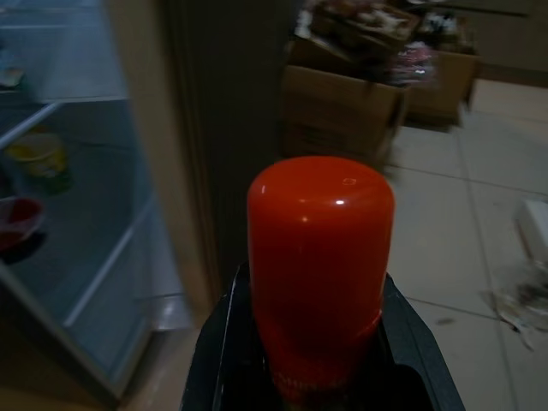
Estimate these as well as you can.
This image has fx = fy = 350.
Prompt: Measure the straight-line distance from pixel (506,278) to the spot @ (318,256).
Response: About 1135 millimetres

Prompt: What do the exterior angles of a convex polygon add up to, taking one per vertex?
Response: They always add up to 360 degrees.

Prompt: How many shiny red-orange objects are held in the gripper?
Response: Just one

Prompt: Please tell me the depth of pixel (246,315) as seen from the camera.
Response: About 69 millimetres

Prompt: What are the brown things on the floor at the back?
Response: Cardboard boxes

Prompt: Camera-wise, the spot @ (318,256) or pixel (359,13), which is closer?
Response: The spot @ (318,256)

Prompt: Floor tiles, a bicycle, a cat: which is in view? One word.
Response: Tiles

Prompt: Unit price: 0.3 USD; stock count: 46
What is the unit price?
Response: 0.3 USD

